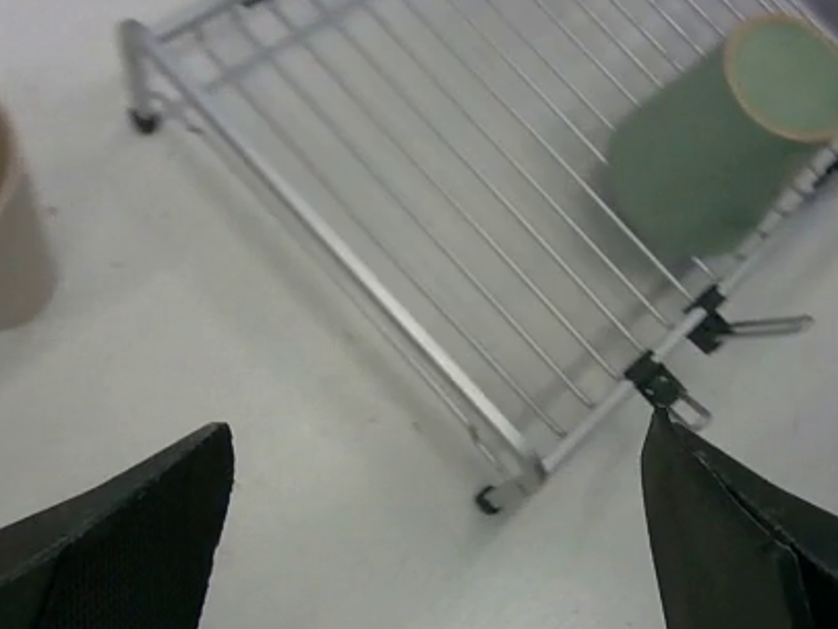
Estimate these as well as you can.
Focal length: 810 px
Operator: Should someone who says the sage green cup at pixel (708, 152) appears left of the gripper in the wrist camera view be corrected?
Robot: Yes.
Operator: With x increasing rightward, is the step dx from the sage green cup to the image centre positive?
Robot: No.
